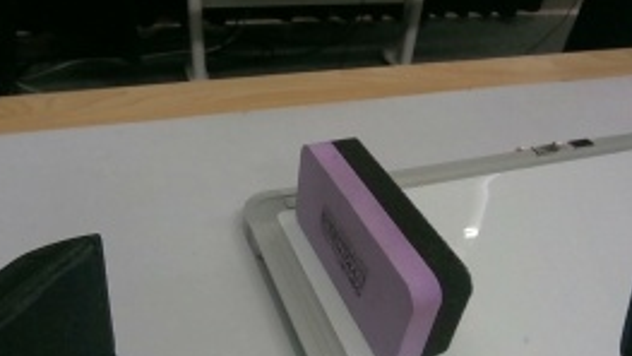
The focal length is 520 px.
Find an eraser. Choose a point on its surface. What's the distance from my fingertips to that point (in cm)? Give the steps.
Where the fingertips would meet: at (361, 270), depth ≈ 11.4 cm
Eraser: at (390, 260), depth ≈ 19.8 cm
Ahead = object depth − fingertip depth = 19.8 − 11.4 = 8.4 cm
Right of the fingertips ≈ 1.8 cm
Down from the fingertips ≈ 0.2 cm
Distance = √(ahead² + right² + down²) = √(8.4² + 1.8² + 0.2²) = 8.6 cm
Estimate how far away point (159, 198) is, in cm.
30.6
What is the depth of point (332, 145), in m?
0.254
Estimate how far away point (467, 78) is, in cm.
51.0
